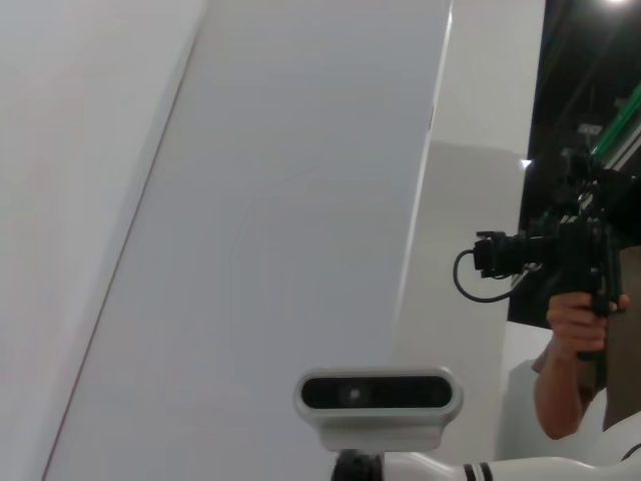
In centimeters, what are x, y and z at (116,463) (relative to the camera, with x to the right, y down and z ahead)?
(-24.3, 27.2, 75.9)

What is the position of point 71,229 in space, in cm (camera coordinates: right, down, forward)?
(-28.8, -1.6, 73.0)

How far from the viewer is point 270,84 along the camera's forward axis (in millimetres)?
921

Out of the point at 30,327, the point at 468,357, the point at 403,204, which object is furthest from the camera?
the point at 468,357

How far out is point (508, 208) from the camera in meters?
1.835

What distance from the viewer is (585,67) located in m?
3.851

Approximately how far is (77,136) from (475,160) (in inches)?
55.23

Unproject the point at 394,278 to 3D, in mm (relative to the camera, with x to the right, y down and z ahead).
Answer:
(108, 47, 820)

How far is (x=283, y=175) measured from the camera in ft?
2.865

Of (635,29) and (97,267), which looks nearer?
(97,267)

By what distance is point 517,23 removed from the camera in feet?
6.596

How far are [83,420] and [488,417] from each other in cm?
120.7

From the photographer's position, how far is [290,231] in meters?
0.846

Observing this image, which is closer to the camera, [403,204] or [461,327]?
[403,204]

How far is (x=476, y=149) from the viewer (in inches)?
74.17

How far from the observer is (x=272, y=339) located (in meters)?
0.802

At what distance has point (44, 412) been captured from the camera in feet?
2.440

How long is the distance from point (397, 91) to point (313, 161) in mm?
164

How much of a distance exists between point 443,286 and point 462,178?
0.341 meters

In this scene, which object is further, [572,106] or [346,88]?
[572,106]

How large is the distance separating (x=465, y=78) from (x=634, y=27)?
214.9cm

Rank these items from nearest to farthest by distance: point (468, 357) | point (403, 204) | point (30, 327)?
point (30, 327)
point (403, 204)
point (468, 357)

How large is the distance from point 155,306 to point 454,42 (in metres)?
1.530
